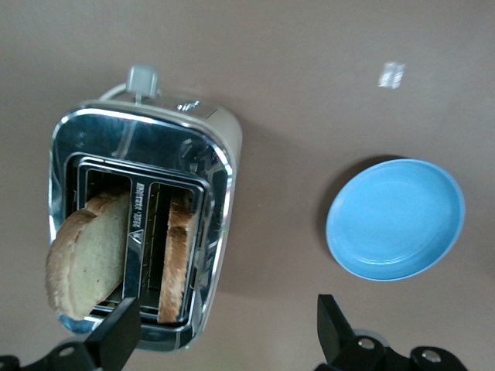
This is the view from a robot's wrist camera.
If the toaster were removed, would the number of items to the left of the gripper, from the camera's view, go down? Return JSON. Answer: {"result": "yes"}
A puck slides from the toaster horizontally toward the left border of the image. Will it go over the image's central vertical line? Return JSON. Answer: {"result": "no"}
